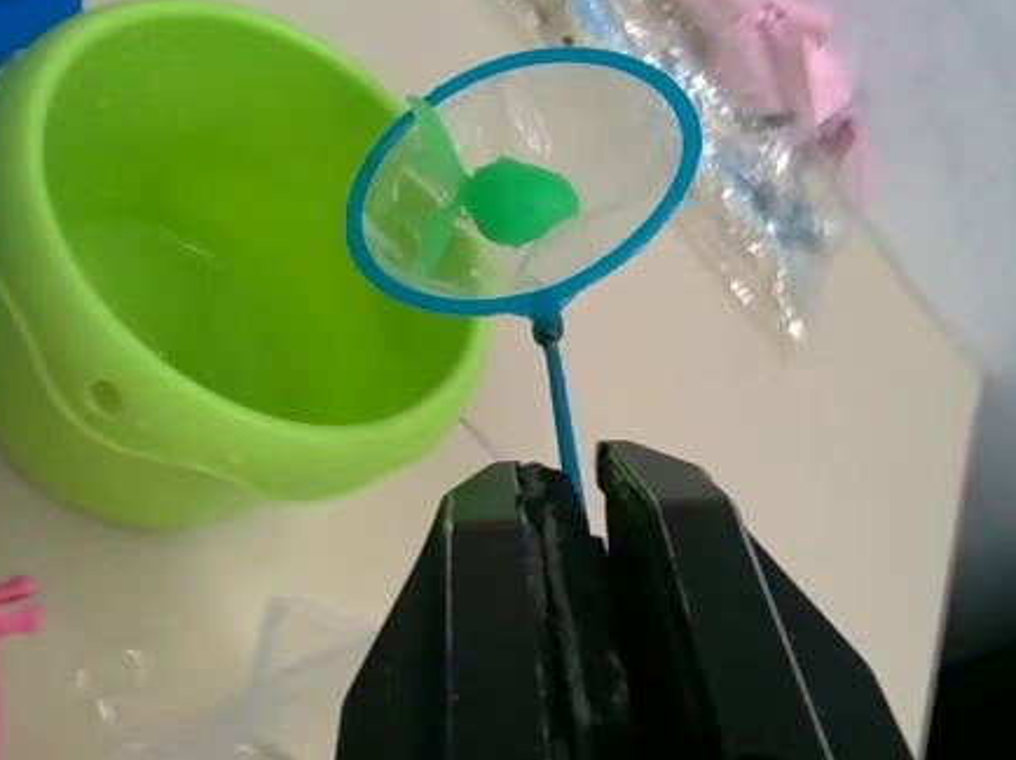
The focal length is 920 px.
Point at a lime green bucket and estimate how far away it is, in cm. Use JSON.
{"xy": [150, 398], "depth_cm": 17.2}
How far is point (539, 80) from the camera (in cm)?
19.5
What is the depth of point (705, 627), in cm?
6.2
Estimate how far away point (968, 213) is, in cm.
61.6
